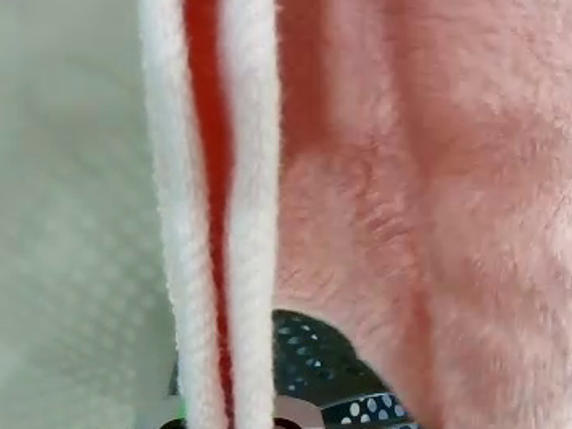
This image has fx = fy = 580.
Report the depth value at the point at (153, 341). 54.4cm
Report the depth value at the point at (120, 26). 44.3cm
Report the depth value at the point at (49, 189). 46.4cm
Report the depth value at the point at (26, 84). 43.1cm
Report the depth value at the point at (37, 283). 48.6cm
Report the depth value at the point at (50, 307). 49.7cm
